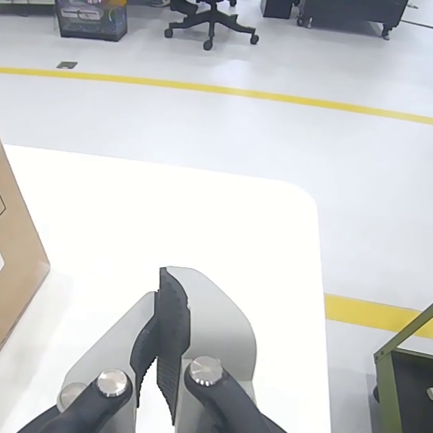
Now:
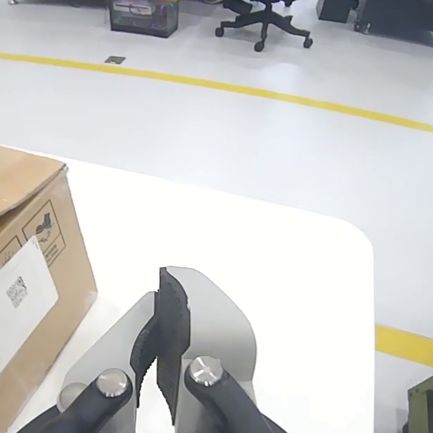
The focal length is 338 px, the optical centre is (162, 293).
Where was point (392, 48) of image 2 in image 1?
[335, 40]
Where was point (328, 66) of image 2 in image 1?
[275, 60]
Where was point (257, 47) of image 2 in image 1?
[205, 45]
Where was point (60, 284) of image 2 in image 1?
[4, 249]
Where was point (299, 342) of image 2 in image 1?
[251, 294]
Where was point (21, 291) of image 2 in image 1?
out of view
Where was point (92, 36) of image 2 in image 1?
[43, 43]
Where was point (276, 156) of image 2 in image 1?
[232, 147]
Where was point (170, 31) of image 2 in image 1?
[120, 35]
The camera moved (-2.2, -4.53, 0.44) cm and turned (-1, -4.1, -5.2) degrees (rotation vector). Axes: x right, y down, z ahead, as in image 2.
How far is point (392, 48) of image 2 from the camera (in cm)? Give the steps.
Same point in image 1: (335, 40)
Lens distortion: too large to triangulate
Depth ~ 230.6 cm
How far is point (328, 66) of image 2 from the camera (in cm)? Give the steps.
Same point in image 1: (275, 60)
Lens distortion: too large to triangulate
Depth ~ 209.1 cm
